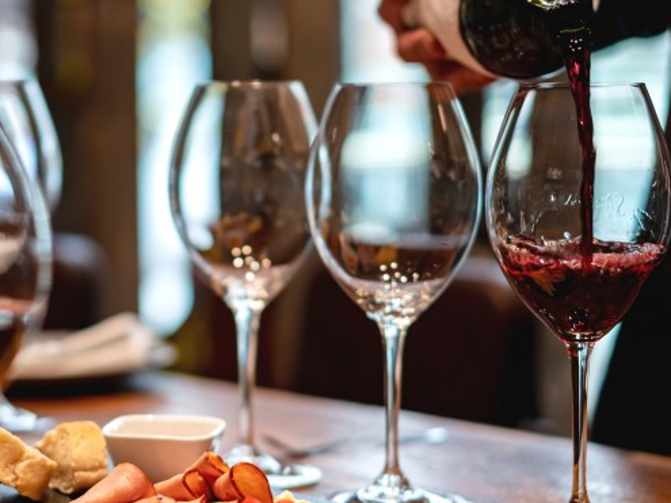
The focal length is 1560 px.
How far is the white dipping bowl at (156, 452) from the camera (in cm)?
111.2
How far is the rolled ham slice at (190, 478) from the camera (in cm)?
101.3
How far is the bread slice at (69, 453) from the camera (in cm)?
109.6
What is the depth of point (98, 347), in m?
1.80
